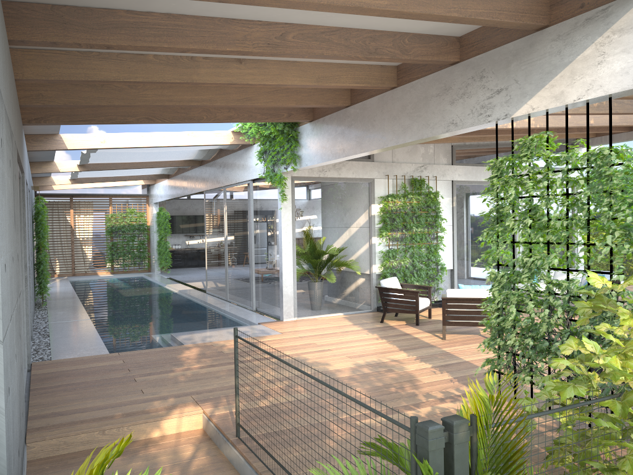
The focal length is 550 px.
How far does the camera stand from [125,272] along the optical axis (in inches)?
853

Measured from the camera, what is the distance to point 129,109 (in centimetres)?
750

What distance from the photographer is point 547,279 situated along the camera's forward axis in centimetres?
481

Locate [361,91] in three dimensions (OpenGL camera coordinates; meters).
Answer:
(0.61, 1.98, -7.44)

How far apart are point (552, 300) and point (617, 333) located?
1655 mm

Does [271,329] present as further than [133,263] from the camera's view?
No

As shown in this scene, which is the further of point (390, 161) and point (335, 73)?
point (390, 161)

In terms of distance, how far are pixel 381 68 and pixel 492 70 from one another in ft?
5.49

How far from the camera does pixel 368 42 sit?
5.19m

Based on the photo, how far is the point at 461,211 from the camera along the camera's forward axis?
12.0 m

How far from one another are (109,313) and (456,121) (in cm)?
899

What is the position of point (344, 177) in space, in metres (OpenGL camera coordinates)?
(0.54, 1.15, -10.58)

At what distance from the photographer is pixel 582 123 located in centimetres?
1028

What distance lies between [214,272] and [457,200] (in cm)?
630

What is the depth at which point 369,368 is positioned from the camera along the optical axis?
6.65 metres

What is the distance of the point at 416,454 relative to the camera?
2.31 meters

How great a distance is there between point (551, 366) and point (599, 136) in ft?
39.5

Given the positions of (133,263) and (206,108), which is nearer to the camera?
(206,108)

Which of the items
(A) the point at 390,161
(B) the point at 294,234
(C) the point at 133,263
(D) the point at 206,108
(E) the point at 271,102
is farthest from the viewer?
(C) the point at 133,263

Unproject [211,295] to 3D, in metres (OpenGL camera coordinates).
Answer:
(-2.71, -1.50, -14.20)

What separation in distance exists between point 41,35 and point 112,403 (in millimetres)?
3475

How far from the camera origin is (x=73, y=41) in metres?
4.05

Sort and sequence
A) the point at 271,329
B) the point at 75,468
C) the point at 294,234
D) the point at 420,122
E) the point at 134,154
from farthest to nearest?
the point at 134,154
the point at 294,234
the point at 271,329
the point at 420,122
the point at 75,468
